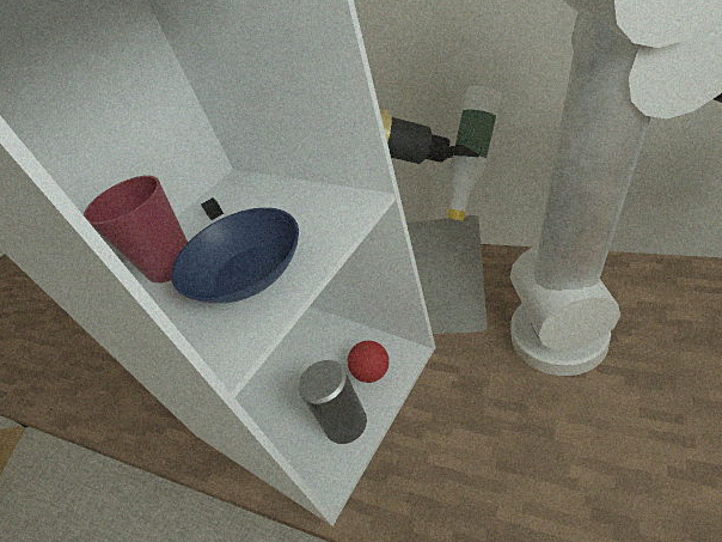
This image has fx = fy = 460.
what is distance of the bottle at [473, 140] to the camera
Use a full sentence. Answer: Measured from the camera, the bottle at [473, 140] is 805 mm away.
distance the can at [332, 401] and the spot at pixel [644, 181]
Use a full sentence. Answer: The spot at pixel [644, 181] lies at a distance from the can at [332, 401] of about 815 mm.
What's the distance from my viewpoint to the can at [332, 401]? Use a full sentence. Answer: The camera is separated from the can at [332, 401] by 586 mm.
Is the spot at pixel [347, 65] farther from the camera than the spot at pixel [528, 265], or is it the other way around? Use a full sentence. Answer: Depth comparison of the spot at pixel [347, 65] and the spot at pixel [528, 265]: the farther is the spot at pixel [528, 265].
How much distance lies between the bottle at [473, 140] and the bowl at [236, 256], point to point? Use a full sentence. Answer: The distance of the bottle at [473, 140] from the bowl at [236, 256] is about 490 mm.
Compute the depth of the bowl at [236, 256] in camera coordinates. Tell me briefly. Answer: The depth of the bowl at [236, 256] is 522 mm.
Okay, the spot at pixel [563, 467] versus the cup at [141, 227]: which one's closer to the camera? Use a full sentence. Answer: Of the spot at pixel [563, 467] and the cup at [141, 227], the one in front from the camera's view is the cup at [141, 227].
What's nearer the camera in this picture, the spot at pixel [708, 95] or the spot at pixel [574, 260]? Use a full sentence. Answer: Depth-wise, of the spot at pixel [708, 95] and the spot at pixel [574, 260], the nearer is the spot at pixel [708, 95].
